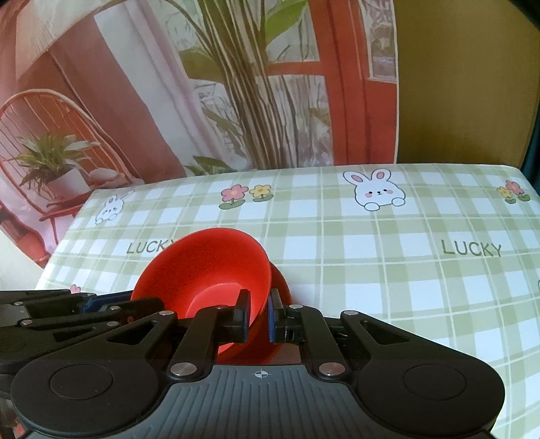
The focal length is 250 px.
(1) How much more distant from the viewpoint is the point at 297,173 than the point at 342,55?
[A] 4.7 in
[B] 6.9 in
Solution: [A]
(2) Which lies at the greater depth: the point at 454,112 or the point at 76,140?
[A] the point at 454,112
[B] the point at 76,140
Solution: [B]
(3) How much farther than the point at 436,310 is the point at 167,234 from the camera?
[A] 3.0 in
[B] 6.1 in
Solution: [B]
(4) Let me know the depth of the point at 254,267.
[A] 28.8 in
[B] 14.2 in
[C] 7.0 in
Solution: [C]
